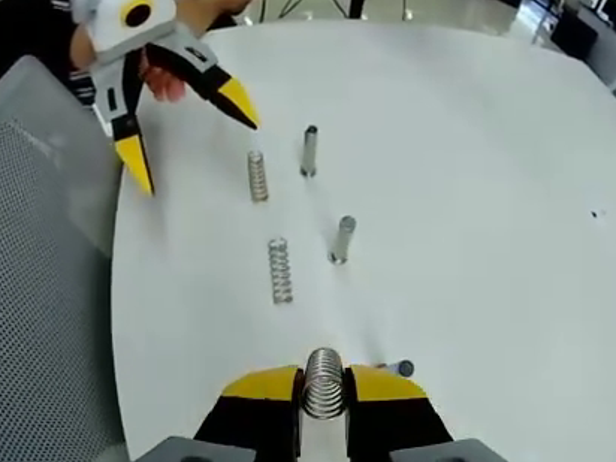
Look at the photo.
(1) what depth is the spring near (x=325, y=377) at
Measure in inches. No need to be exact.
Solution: around 4 in
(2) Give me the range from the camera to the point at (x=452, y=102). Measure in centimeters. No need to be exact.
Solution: around 39 cm
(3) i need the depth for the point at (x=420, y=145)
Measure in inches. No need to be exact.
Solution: around 13 in
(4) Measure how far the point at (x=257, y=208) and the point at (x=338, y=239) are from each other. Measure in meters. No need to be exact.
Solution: around 0.09 m
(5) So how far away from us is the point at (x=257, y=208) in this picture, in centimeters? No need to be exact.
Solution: around 29 cm
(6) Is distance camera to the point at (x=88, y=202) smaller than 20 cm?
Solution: no
